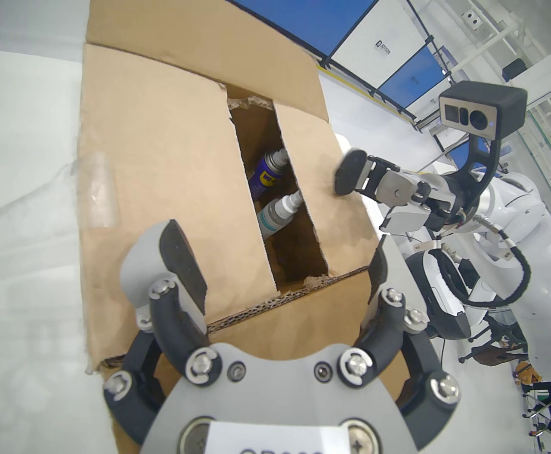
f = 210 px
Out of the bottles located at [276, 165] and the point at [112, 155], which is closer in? point at [112, 155]
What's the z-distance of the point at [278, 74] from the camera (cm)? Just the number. 27.9
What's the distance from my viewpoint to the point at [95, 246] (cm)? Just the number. 11.0
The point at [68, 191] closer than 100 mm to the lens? no
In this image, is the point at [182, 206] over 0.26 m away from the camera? no
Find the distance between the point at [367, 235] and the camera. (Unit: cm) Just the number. 27.7
